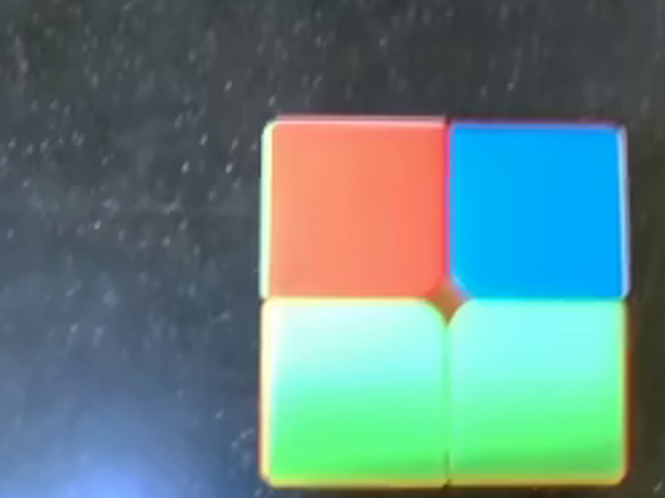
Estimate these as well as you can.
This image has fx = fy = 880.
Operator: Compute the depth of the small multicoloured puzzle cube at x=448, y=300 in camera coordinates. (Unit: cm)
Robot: 11.9 cm from the camera.
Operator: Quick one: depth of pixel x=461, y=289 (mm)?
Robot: That's 119 mm.
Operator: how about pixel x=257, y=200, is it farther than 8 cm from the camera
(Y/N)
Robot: Y
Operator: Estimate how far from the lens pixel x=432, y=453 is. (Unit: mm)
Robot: Close to 116 mm.
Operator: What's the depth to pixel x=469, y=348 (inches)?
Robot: Roughly 4.6 in.
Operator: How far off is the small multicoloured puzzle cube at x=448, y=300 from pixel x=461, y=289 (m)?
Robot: About 0.002 m apart.
